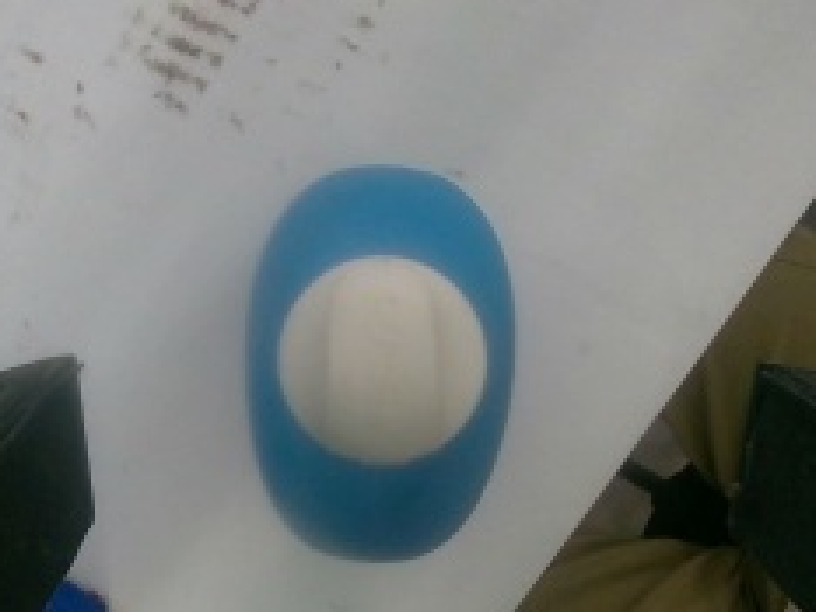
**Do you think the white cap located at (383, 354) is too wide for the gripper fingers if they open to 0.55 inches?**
Yes.

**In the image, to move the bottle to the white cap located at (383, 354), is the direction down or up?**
Up.

